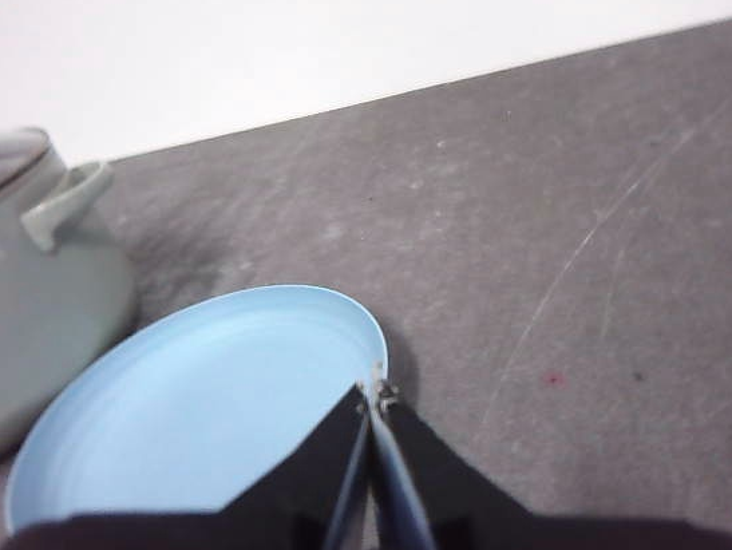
Looking through the camera, the plate at column 189, row 404 is about 0.341 meters away.
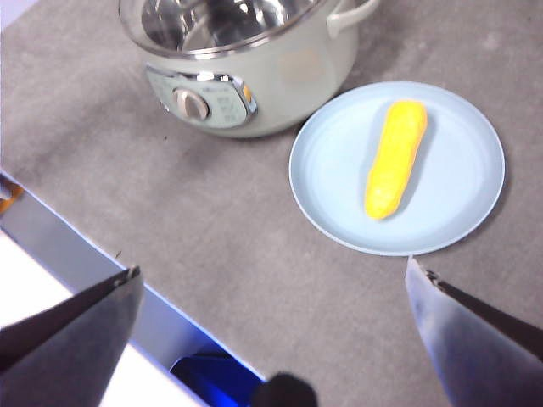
Looking through the camera, point column 64, row 359 is about 0.082 meters away.
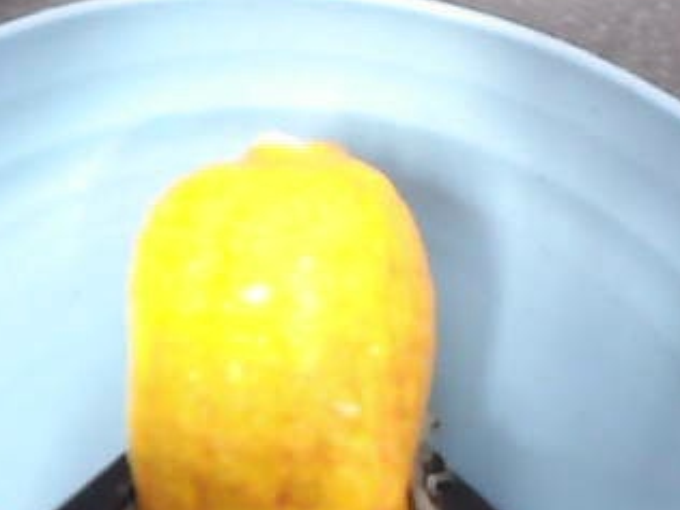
Looking through the camera, the corn at column 278, row 399 is about 0.105 meters away.
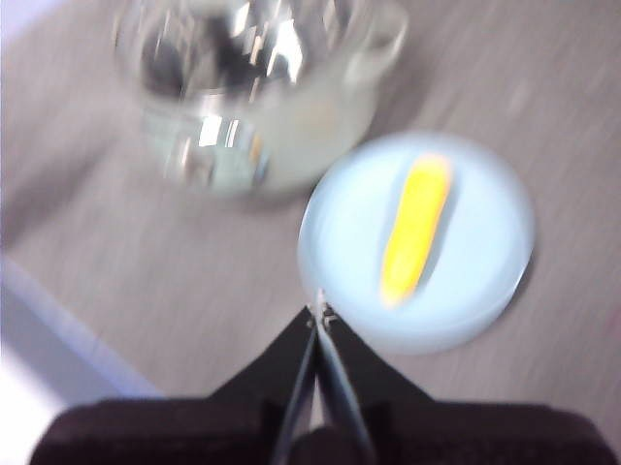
Looking through the camera, the plate at column 486, row 282 is about 0.373 meters away.
